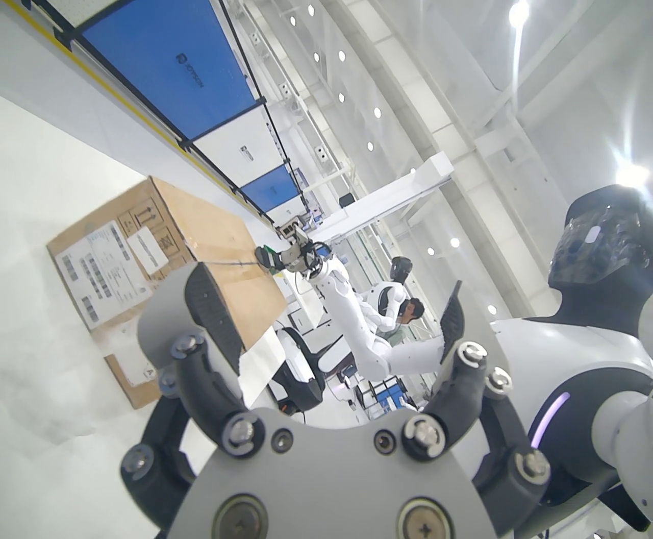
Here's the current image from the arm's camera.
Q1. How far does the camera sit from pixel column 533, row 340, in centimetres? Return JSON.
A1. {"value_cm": 36.6}

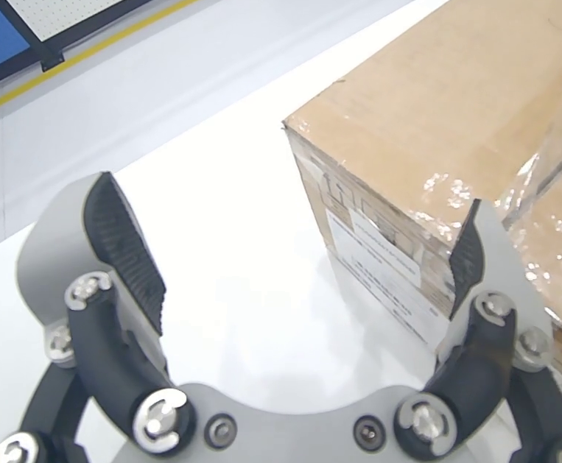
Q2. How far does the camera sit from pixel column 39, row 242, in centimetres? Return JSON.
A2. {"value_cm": 9.0}

